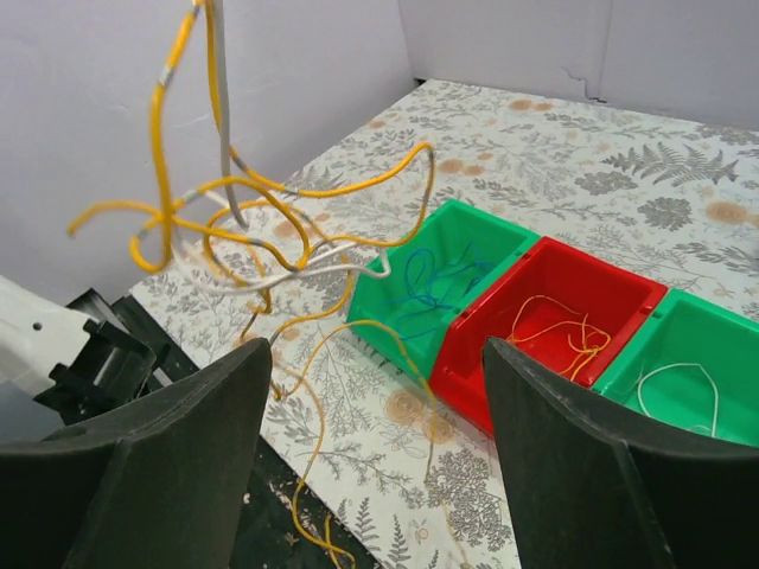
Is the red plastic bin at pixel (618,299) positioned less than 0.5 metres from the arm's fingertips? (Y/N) Y.
